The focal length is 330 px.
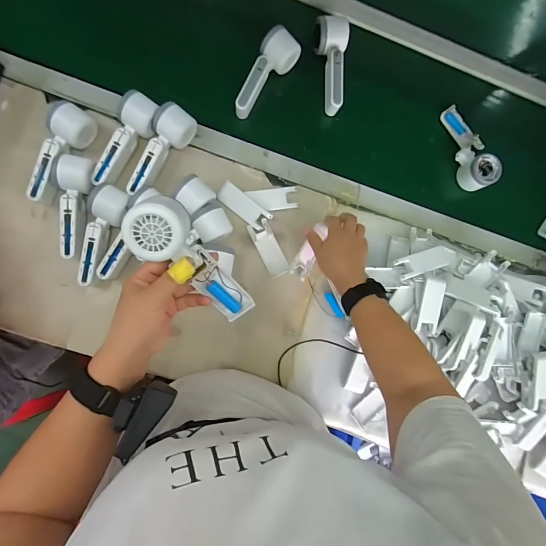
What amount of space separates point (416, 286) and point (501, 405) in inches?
10.98

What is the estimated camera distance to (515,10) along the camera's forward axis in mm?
874

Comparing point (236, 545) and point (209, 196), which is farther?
point (209, 196)

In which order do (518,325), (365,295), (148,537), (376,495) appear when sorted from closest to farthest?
(148,537) < (376,495) < (365,295) < (518,325)

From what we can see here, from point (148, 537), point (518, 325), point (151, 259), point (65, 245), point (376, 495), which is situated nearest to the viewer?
point (148, 537)

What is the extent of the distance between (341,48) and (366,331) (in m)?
0.499

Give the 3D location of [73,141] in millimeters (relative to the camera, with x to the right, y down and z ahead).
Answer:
(-323, -213, 530)

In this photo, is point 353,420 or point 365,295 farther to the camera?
point 353,420

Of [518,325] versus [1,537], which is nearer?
[1,537]

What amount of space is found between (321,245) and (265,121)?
0.291 meters

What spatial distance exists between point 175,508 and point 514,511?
0.238m

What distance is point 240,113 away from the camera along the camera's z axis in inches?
22.77

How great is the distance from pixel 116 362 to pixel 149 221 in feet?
0.467

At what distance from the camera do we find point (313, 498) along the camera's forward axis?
22.4cm

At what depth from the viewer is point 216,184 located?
23.13 inches

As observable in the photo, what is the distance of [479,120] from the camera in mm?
714

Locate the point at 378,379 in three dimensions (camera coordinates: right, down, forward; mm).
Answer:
(136, 137, 422)

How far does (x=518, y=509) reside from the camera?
0.238 meters

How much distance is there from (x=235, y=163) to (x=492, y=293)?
510 millimetres

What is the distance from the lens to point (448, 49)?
2.201 feet

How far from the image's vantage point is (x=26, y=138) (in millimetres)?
547

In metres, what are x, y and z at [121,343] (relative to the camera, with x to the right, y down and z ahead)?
(-0.150, 0.070, 0.323)

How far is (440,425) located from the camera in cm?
30.4
